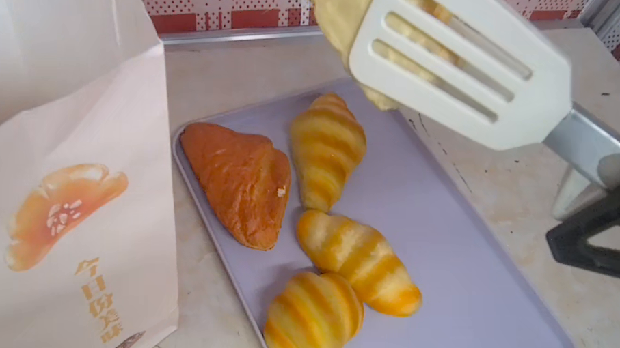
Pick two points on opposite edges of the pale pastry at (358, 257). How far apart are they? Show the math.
Actual size ≈ 12.9 cm
Endpoints: (303, 215), (420, 304)
Size in the image = √((420 - 303)² + (304 - 215)²) = 147 px
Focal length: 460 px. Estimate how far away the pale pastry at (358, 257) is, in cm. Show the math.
Distance = focal length · actual size / size in the image = 460 · 12.9 / 147 = 40.4 cm
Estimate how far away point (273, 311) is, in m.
0.387
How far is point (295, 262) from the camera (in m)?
0.440
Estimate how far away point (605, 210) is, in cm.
18.2
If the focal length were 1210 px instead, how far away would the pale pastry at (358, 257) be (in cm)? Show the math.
Distance = focal length · actual size / size in the image = 1210 · 12.9 / 147 = 106.2 cm
